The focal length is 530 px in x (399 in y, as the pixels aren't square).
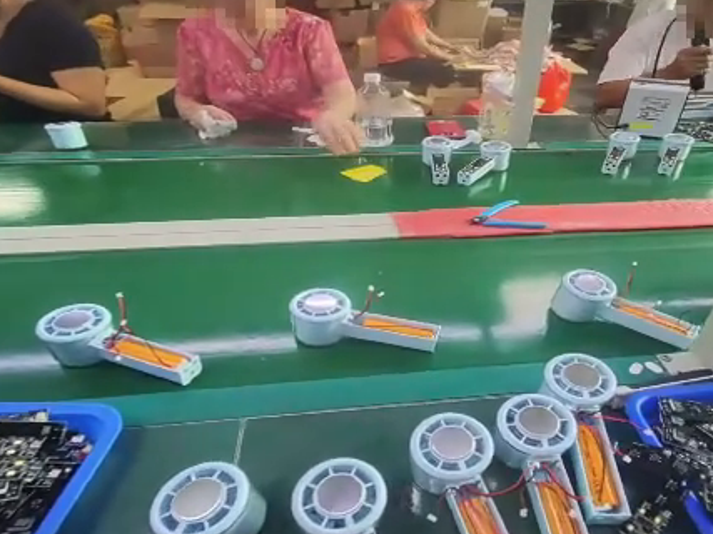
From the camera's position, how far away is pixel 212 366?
0.557 m

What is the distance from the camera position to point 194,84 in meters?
1.235

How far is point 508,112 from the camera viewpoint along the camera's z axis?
0.999 meters

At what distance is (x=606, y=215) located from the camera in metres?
0.756

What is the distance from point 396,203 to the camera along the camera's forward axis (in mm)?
1122

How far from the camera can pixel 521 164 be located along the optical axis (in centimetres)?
96.8

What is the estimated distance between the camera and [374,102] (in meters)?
3.147

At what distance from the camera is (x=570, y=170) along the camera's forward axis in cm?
99.5

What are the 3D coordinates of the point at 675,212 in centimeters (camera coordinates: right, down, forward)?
(50.4, -11.5, 76.3)

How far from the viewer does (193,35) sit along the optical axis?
1153mm
